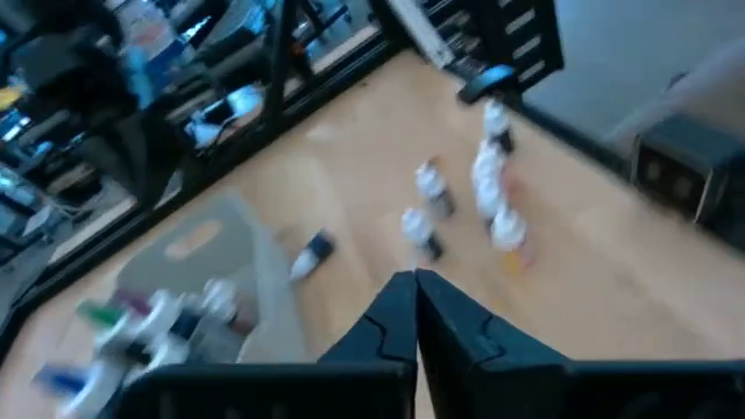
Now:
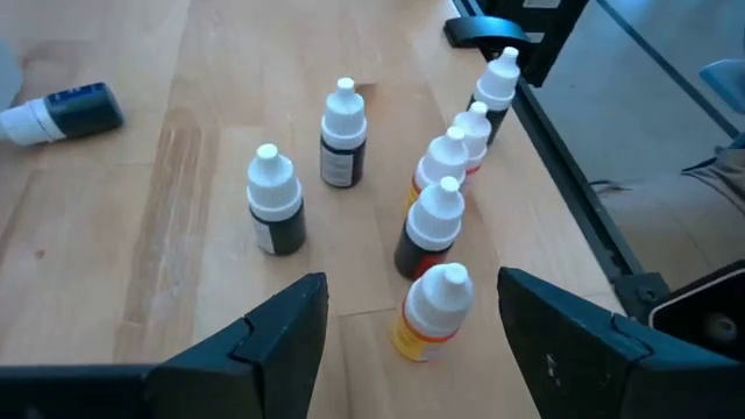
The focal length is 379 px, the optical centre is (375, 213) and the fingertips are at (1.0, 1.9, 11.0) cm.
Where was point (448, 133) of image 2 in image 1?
[477, 159]
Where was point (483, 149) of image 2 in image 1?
[499, 158]
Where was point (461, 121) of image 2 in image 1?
[482, 150]
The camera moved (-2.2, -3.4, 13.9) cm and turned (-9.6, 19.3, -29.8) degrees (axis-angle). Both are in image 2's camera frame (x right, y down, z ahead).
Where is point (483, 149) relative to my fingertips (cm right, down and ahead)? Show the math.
Same point in image 1: (499, 158)
Lens distortion: small
Corrected for the turn = (499, 158) rotated by (9.6, -19.3, 29.8) degrees = (400, 134)
Disparity in x = 400 - 483 = -83 px
Pixels from centre = 400 - 375 = 25 px
Depth = (focal length × move right - pixels from centre × move ahead) / disparity = (379 × (-2.2) - 25 × 13.9) / (-83) = (-833.8 - 347.5) / (-83) = -1181.3 / (-83) = 14.2 cm
Right of the camera = (x - centre x) × depth / focal length = (483 - 375) × 14.2 / 379 = 4.0 cm
Down from the camera = (y - centre y) × depth / focal length = (149 - 213) × 14.2 / 379 = -2.4 cm
From the fingertips = (right, down, depth) - fingertips = (4.0, -2.4, 14.2) - (1.0, 1.9, 11.0) = (3.0, -4.3, 3.2) cm
If I closed now, would that point be between the fingertips? no
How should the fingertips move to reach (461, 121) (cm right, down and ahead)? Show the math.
Same point in image 1: (482, 150)
Lens distortion: small
Corrected for the turn = (482, 150) rotated by (9.6, -19.3, 29.8) degrees = (391, 119)
Disparity in x = 391 - 461 = -70 px
Pixels from centre = 391 - 375 = 16 px
Depth = (focal length × move right - pixels from centre × move ahead) / disparity = (379 × (-2.2) - 16 × 13.9) / (-70) = (-833.8 - 222.4) / (-70) = -1056.2 / (-70) = 15.1 cm
Right of the camera = (x - centre x) × depth / focal length = (461 - 375) × 15.1 / 379 = 3.4 cm
Down from the camera = (y - centre y) × depth / focal length = (121 - 213) × 15.1 / 379 = -3.7 cm
From the fingertips = (right, down, depth) - fingertips = (3.4, -3.7, 15.1) - (1.0, 1.9, 11.0) = (2.4, -5.6, 4.1) cm
If I closed now, would that point be between the fingertips? no
